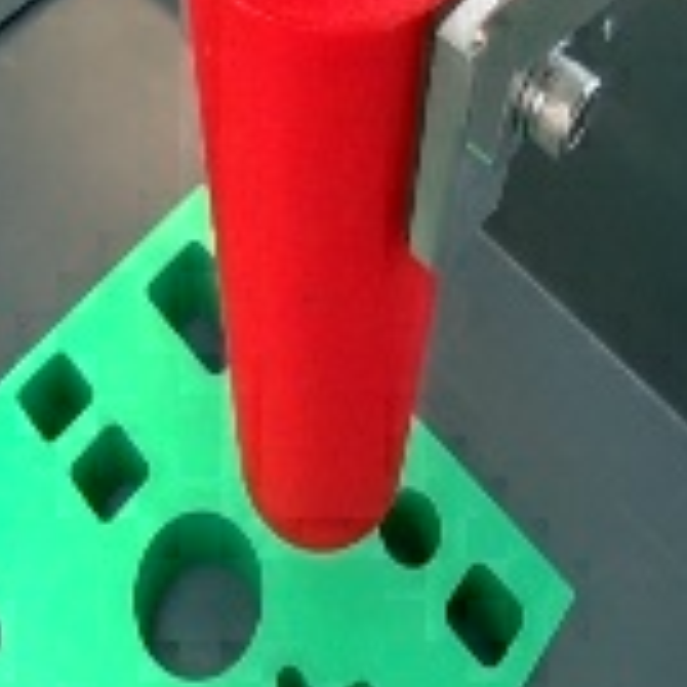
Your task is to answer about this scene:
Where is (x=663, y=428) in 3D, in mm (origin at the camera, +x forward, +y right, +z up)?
(429, 166, -32)

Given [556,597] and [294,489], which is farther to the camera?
[556,597]

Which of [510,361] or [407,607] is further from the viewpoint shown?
[510,361]

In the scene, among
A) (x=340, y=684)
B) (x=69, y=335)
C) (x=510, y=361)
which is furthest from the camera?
(x=510, y=361)

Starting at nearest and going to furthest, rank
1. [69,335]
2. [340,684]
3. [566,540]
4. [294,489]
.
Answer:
[294,489], [340,684], [69,335], [566,540]

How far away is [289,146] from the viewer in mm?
121

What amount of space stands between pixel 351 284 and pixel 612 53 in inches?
9.96

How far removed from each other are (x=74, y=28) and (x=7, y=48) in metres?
0.043

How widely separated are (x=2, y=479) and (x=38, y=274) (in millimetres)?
120

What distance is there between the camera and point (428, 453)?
0.357 meters

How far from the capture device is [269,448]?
0.617 feet

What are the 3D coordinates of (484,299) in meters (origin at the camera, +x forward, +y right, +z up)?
(0.450, 0.078, 0.019)

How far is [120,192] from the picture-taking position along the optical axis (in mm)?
452

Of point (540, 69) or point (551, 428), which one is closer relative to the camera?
point (540, 69)

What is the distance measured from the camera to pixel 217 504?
13.32 inches

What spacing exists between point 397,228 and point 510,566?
0.746ft

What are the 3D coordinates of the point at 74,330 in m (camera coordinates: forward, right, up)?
(0.362, -0.124, 0.005)

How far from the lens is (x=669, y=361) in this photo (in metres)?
0.421

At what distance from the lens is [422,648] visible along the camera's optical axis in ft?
1.065

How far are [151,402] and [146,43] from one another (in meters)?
0.224

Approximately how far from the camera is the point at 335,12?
0.350 feet

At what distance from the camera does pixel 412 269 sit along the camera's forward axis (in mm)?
149

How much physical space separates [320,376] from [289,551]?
186 millimetres
